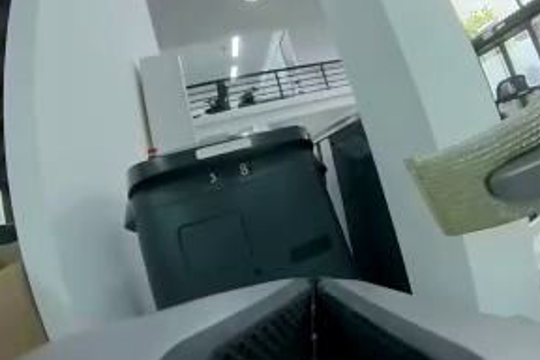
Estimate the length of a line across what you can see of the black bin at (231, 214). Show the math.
Real span ≈ 53.1 cm
Edge pixels: (139, 236), (329, 200)
Span in pixels = √((329 - 139)² + (236 - 200)²) = 193 px
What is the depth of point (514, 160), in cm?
18.6
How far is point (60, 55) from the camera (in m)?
0.68
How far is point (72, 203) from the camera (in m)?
0.60
